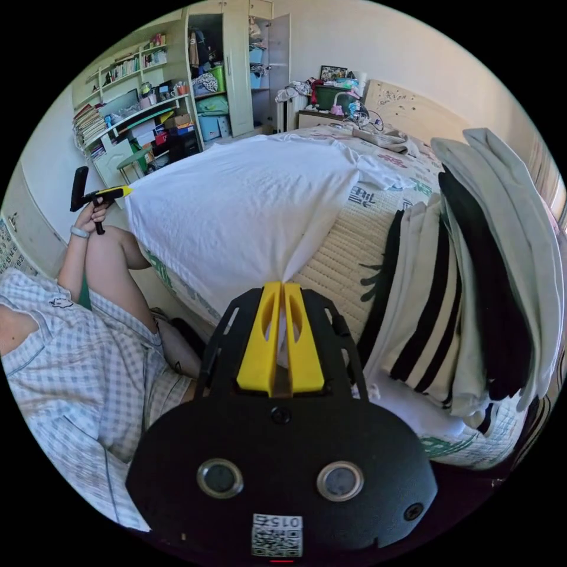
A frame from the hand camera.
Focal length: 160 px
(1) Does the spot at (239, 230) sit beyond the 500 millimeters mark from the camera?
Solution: no
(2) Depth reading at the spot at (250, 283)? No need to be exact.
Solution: approx. 224 millimeters
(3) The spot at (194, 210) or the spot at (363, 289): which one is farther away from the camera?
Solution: the spot at (194, 210)
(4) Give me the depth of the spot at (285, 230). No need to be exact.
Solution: approx. 262 millimeters
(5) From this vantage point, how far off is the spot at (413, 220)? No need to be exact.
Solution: approx. 210 millimeters
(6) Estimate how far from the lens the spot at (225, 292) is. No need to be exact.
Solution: approx. 231 millimeters
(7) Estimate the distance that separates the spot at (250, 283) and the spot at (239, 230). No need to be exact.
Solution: approx. 103 millimeters
